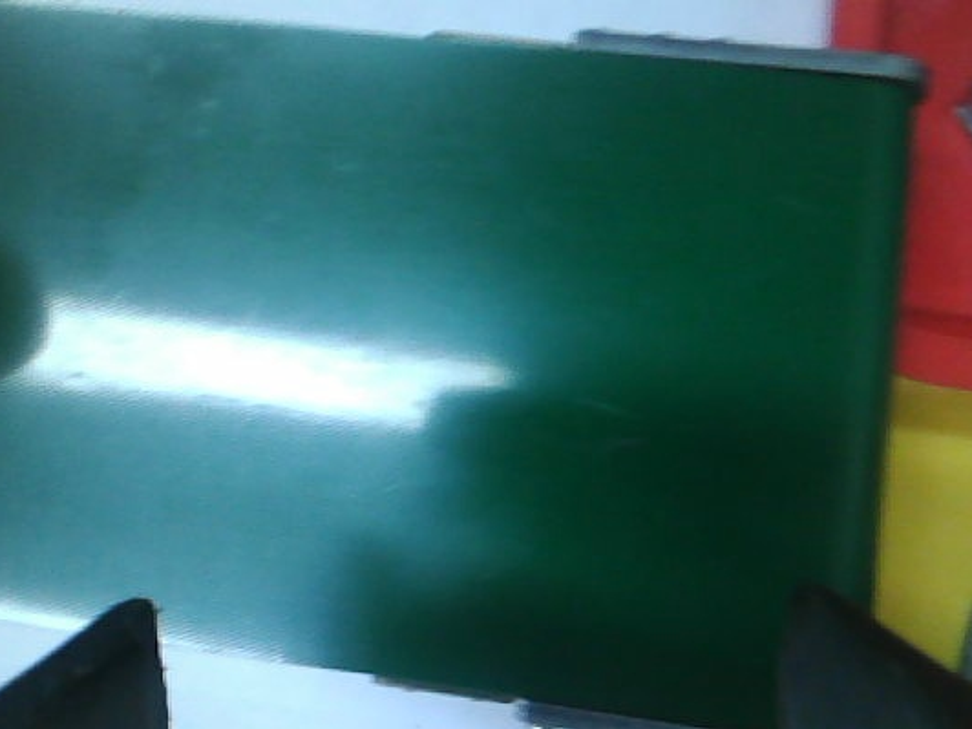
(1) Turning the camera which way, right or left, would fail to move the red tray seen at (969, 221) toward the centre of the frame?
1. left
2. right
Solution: 1.
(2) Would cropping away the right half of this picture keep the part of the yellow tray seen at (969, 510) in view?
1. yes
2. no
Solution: 2.
